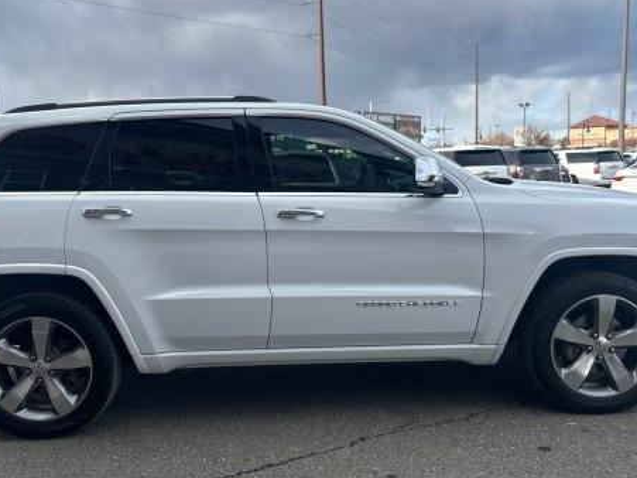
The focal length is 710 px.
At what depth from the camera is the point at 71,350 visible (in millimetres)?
3873

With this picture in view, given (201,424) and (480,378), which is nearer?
(201,424)

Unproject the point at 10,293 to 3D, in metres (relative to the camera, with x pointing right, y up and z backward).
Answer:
(-1.70, -0.30, -3.86)

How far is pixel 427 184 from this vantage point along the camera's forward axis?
379 cm

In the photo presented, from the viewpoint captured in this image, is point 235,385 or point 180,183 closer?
point 180,183

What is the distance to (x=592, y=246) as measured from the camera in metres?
4.04

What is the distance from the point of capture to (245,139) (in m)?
3.98

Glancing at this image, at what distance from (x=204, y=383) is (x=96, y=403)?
3.55ft

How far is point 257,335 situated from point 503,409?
1572 mm

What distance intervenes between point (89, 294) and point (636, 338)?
3.10 meters

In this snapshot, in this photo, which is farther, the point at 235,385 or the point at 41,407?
the point at 235,385

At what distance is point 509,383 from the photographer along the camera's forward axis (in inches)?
189

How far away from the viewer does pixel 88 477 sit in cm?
345

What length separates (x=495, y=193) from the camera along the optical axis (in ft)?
13.4

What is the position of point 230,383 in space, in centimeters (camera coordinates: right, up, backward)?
(-60, -99, -485)

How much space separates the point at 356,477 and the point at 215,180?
1725mm

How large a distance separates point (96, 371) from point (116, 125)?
1366 mm

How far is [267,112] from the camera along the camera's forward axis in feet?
13.2

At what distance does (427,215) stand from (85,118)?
1991 millimetres

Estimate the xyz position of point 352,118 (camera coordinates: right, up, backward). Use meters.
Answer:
(0.19, 0.69, -4.05)

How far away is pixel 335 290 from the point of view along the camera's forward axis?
12.7 feet
